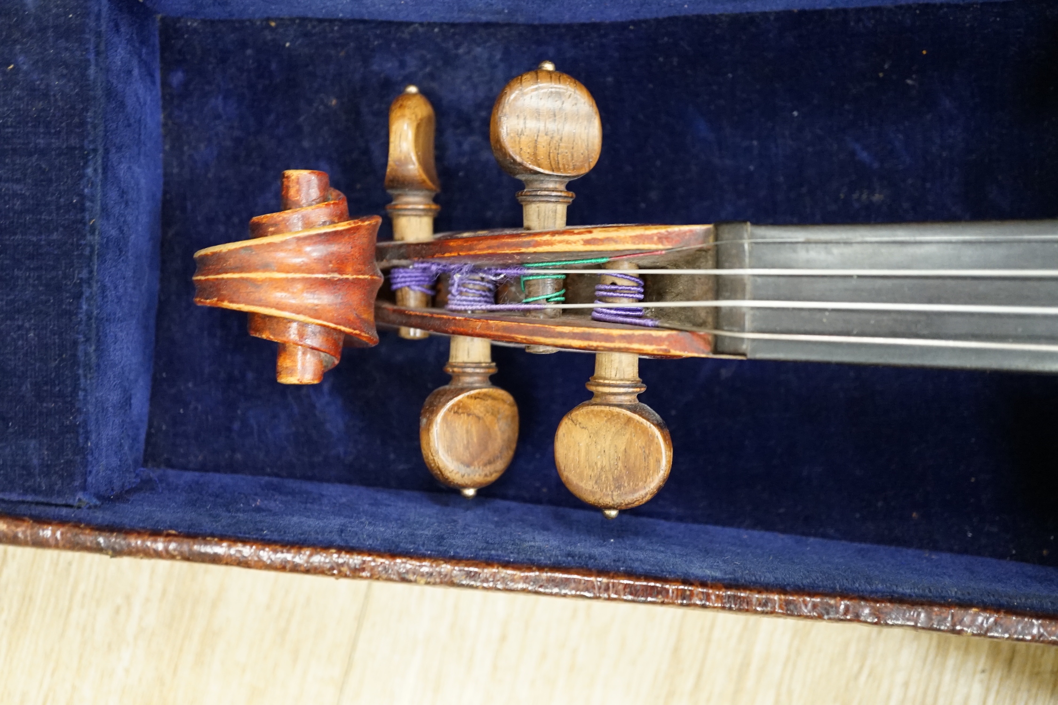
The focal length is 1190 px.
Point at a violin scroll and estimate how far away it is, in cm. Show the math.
Position in the image: (299, 277)
Edge pixels: (295, 383), (304, 169)
Apparent span = √((304 - 295)² + (383 - 169)²) = 214 px
Real span ≈ 4.1 cm
Distance = focal length × real span / apparent span = 1190 × 4.1 / 214 = 22.8 cm
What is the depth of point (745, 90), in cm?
26.9
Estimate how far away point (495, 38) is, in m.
0.274
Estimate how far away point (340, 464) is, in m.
0.282
